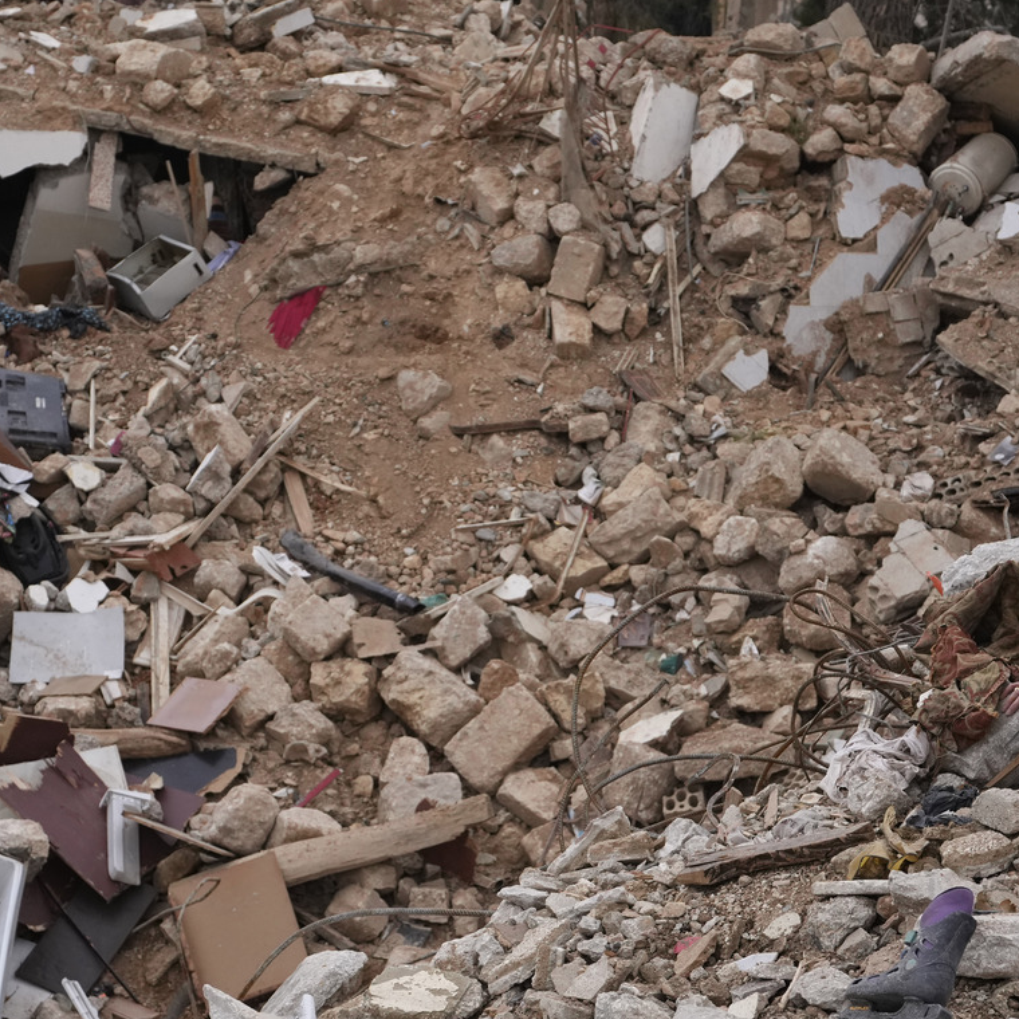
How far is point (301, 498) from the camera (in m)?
7.55
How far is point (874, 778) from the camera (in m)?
4.64
